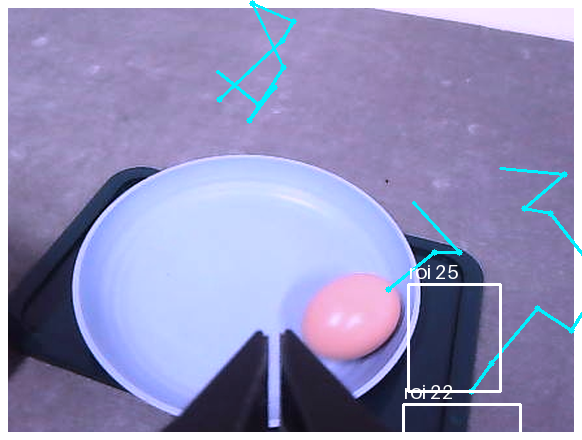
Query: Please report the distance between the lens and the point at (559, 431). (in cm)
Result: It's about 31.9 centimetres away.
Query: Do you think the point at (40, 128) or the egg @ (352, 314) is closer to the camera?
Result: The egg @ (352, 314), by the look of it.
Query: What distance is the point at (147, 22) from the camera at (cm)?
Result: Roughly 61.7 centimetres from the viewpoint.
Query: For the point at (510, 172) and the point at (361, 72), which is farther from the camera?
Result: That's the point at (361, 72).
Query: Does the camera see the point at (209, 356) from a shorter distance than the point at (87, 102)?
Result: Yes
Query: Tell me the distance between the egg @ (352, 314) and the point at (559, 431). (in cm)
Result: Close to 12.6 centimetres.
